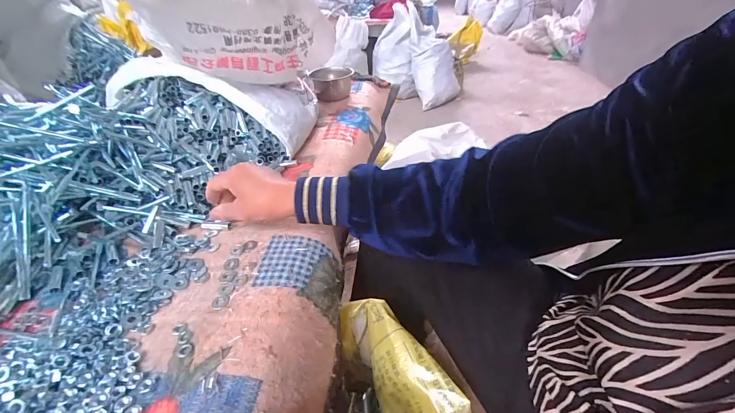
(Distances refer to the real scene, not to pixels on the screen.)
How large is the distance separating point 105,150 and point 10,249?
181 mm

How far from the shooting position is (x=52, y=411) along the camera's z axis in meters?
0.279

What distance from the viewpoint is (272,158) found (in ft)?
1.991

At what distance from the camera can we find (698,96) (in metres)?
0.197

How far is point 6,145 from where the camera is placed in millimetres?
468

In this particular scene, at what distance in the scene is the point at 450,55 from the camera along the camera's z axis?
214.1 cm

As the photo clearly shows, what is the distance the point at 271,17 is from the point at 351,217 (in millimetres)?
417

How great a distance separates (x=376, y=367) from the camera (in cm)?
44.2

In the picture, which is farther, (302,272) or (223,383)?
(302,272)

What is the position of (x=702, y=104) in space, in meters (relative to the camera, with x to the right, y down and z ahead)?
(0.202, -0.062, 0.198)

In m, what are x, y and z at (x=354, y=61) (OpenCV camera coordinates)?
(-0.089, -1.015, 2.307)

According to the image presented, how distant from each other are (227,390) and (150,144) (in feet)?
1.452

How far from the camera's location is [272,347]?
32.3cm

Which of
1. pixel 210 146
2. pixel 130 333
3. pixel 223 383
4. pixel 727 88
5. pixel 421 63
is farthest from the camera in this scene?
pixel 421 63

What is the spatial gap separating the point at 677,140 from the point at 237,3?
0.568m

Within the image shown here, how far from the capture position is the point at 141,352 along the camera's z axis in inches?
13.07

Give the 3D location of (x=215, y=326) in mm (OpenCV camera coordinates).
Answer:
(-159, 126, 345)

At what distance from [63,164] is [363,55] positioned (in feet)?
7.050

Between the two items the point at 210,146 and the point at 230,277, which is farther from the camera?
the point at 210,146

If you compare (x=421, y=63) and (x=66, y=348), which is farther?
(x=421, y=63)

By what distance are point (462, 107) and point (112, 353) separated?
2.319 metres

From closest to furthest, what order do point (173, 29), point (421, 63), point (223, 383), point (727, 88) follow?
point (727, 88) < point (223, 383) < point (173, 29) < point (421, 63)

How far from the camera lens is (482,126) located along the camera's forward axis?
6.807 ft
